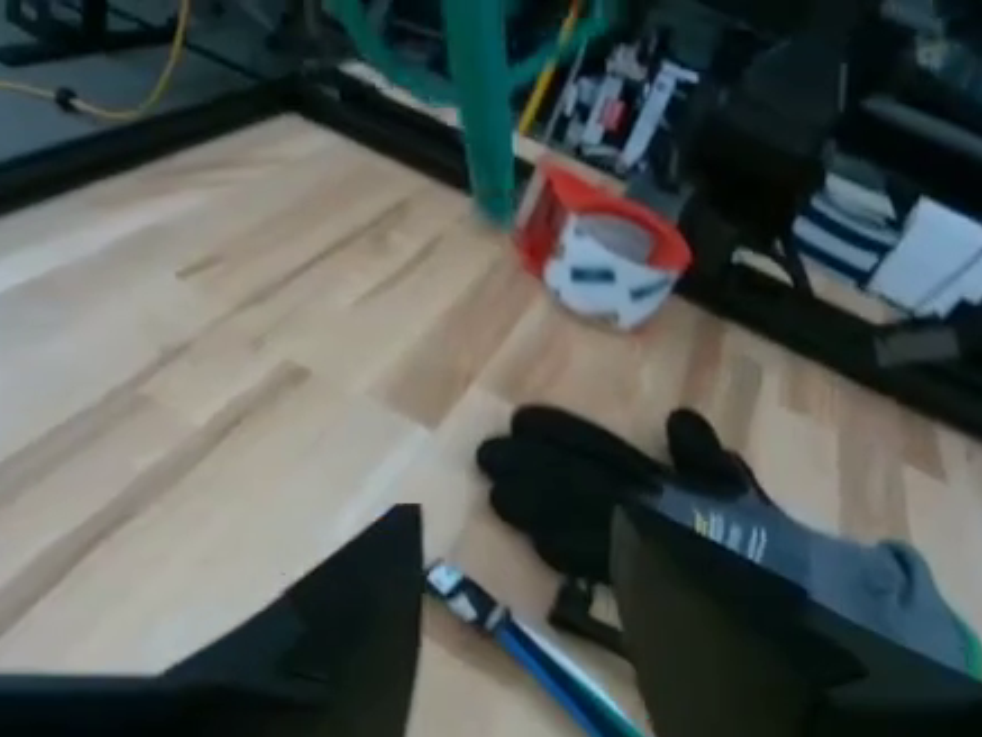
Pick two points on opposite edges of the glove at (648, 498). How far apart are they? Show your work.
Real span ≈ 23.1 cm
Edge pixels: (477, 456), (926, 566)
Span in pixels = √((926 − 477)² + (566 − 456)²) = 462 px
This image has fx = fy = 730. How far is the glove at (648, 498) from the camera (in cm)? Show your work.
Depth = focal length × real span / span in pixels = 730 × 23.1 / 462 = 36.5 cm
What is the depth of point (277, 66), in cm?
297.0
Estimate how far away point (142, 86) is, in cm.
249.8
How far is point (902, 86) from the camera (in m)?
0.787
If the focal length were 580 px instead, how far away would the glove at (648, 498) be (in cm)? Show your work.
Depth = focal length × real span / span in pixels = 580 × 23.1 / 462 = 29.0 cm
